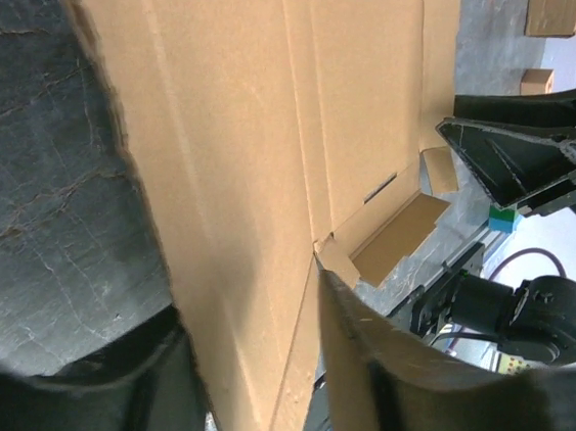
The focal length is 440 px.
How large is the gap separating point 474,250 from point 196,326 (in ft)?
1.80

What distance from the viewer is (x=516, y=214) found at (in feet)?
1.96

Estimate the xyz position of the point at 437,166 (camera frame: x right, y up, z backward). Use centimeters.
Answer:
(12.4, 4.0, -37.4)

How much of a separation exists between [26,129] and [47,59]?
2.3cm

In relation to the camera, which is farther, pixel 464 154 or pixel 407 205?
pixel 407 205

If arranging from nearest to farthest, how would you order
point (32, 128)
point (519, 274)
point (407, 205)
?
point (32, 128) → point (407, 205) → point (519, 274)

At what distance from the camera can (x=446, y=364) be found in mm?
73

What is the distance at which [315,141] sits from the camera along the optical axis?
10.02 inches

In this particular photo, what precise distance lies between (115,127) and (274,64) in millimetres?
83

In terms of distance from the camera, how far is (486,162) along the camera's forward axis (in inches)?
12.88

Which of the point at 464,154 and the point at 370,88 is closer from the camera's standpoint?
the point at 370,88

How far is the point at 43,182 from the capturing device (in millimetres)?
147

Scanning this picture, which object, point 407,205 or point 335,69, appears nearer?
point 335,69

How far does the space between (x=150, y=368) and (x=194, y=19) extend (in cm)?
13.6

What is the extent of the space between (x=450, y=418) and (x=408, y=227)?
1.050 feet

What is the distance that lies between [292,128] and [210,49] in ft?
0.23

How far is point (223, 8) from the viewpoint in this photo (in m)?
0.17

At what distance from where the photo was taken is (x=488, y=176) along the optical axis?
1.091ft

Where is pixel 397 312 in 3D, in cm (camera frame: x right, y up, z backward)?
(10.6, -9.5, -43.3)

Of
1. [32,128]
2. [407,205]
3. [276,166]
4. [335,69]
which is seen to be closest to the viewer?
[32,128]

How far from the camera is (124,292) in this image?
0.18m

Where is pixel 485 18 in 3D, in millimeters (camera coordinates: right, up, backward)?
(187, 186, -426)

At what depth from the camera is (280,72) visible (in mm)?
214
